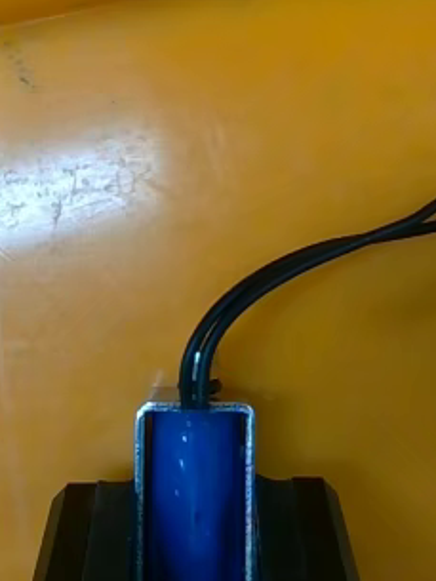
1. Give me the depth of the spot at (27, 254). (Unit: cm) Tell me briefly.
Around 11.4 centimetres.
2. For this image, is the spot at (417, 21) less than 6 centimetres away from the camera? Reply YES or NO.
NO
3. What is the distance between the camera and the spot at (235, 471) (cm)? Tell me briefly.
10.2 centimetres from the camera.
